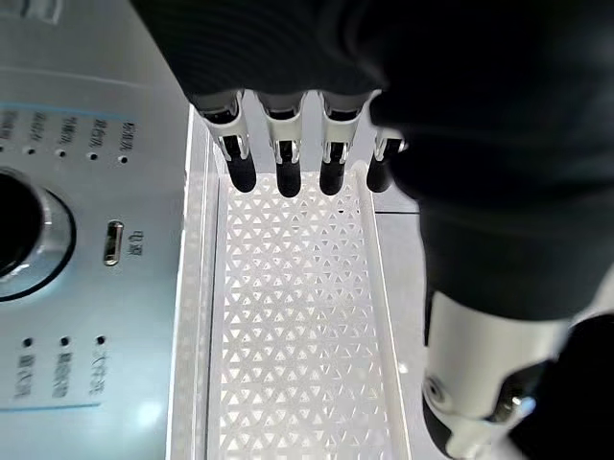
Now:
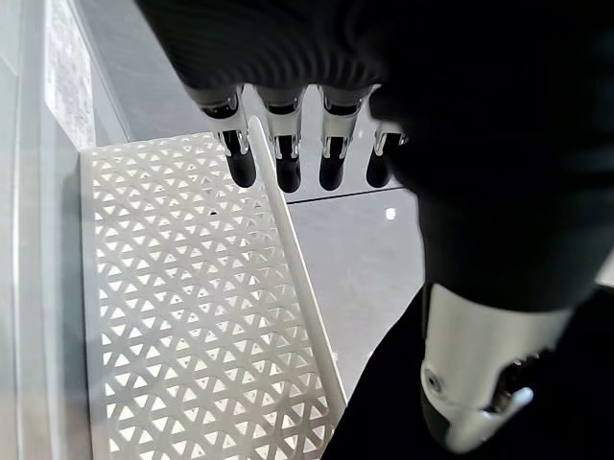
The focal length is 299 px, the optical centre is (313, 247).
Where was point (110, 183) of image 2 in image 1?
[240, 209]
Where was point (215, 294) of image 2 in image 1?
[307, 321]
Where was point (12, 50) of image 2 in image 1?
hidden
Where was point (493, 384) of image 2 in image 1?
on the gripper
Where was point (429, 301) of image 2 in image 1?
on the gripper
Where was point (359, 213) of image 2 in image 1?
hidden
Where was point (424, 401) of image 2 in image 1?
on the gripper
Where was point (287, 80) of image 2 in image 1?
on the gripper
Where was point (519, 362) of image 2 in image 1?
on the gripper
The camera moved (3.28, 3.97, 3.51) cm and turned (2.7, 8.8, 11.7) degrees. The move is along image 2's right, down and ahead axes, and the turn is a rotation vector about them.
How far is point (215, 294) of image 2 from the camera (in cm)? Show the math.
In image 1: (307, 321)
Lens distortion: small
With the camera's turn undone = (307, 321) rotated by (-2.7, -8.8, -11.7) degrees = (278, 341)
Parallax in x = 278 - 215 = 63 px
Pixels from centre = 278 - 313 = -35 px
Depth = (focal length · move right - pixels from centre · move ahead) / parallax = (299 · 3.28 - (-35) · 3.51) / 63 = (980.72 - (-122.85)) / 63 = 1103.57 / 63 = 17.5 cm
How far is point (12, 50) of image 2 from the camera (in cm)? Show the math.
In image 1: hidden, so can't triangulate
Estimated depth ≈ 17.3 cm
